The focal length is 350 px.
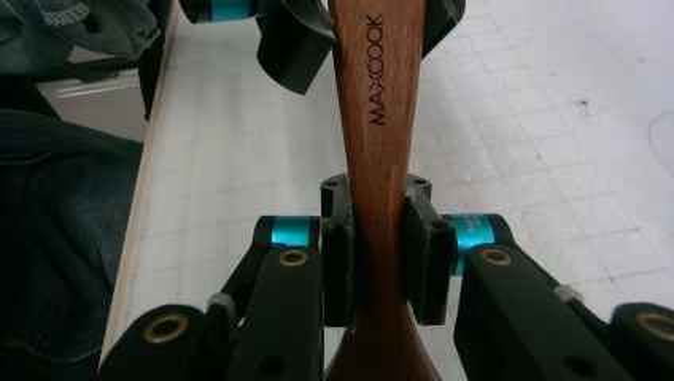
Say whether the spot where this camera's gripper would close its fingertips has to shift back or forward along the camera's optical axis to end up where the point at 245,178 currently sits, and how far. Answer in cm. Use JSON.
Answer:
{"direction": "forward", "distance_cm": 8.0}

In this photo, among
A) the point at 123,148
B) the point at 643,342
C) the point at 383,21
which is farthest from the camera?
the point at 123,148

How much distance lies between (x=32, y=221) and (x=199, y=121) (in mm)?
162

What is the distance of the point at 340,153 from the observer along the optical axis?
19.6 centimetres

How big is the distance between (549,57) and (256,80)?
0.195m

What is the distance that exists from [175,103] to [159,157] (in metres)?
0.046

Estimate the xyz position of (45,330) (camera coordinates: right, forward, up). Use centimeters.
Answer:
(-19.1, 22.5, -9.3)

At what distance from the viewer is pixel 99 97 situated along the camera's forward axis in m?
1.256

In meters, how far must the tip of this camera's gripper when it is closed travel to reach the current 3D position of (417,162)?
0.086

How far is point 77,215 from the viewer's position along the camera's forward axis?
0.266 metres

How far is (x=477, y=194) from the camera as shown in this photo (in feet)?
0.571

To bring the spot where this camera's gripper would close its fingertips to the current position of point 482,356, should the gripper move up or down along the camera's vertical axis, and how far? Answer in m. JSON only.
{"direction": "down", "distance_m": 0.024}

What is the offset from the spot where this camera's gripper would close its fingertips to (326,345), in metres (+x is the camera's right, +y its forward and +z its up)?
(-0.013, 0.021, -0.054)

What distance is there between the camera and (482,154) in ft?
0.613

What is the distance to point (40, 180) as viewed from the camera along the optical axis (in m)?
0.281

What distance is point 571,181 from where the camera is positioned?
0.568ft

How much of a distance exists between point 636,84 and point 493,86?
0.082 metres

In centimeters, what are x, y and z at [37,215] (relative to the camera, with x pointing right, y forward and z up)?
(-23.0, 26.2, -2.0)

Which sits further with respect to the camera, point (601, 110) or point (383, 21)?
point (601, 110)

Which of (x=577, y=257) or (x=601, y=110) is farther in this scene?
(x=601, y=110)

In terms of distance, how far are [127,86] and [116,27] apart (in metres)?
1.240

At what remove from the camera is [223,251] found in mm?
170

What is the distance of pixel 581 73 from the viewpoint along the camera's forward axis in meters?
0.214

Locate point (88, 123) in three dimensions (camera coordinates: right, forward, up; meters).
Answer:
(-0.866, 1.192, 0.232)

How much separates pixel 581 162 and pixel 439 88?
8.9 cm

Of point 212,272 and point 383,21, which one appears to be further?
point 212,272

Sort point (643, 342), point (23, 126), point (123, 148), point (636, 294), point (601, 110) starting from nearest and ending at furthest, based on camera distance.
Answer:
point (643, 342) → point (636, 294) → point (601, 110) → point (23, 126) → point (123, 148)
